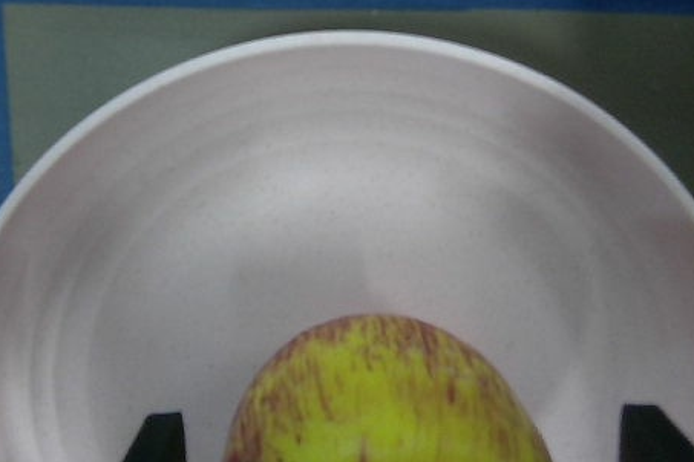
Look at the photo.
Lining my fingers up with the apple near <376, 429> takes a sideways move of 0.6 centimeters left.
